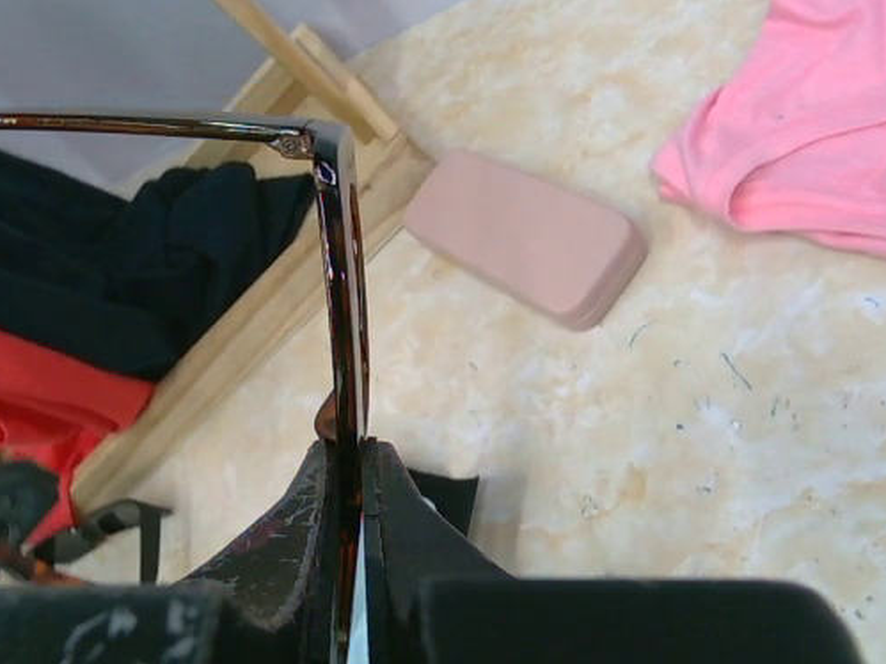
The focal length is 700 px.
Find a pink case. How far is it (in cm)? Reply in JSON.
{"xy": [542, 242], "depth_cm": 41.1}
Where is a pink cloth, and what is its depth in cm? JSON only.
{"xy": [822, 144], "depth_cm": 34.6}
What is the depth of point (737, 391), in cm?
34.3
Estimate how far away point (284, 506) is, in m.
0.105
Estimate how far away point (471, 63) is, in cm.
55.0
